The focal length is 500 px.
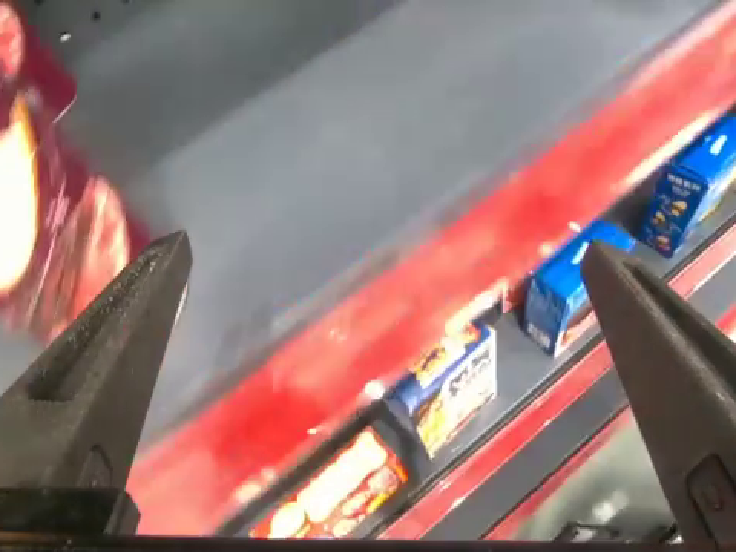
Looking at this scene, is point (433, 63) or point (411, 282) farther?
point (433, 63)

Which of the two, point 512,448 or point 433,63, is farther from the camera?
point 512,448

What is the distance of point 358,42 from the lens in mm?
272

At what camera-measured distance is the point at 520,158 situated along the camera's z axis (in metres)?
0.208

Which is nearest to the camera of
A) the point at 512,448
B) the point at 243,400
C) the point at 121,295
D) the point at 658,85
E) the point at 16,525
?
the point at 16,525

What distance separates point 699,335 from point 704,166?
19.96 inches

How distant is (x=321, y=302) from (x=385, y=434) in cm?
38.7

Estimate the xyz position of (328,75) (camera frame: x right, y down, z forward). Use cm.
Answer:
(-2.1, -10.4, 26.2)

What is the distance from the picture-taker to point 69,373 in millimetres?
82

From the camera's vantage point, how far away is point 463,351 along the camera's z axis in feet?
1.397

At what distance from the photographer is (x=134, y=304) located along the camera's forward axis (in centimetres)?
9.5

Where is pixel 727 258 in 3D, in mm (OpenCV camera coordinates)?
(440, -21, 630)

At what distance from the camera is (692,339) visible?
0.306ft

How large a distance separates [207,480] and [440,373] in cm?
26.7

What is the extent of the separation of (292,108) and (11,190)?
0.491ft

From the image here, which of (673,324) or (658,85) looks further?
(658,85)

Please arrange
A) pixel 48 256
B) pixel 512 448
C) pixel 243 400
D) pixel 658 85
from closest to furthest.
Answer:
pixel 48 256, pixel 243 400, pixel 658 85, pixel 512 448

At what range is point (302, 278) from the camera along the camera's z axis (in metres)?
0.197

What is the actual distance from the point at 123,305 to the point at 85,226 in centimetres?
7.0

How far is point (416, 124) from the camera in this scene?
0.230 metres

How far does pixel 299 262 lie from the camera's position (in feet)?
0.660

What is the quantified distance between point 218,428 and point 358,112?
0.156 meters

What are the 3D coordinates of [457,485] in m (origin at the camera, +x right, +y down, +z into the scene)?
(0.094, 0.219, 0.525)
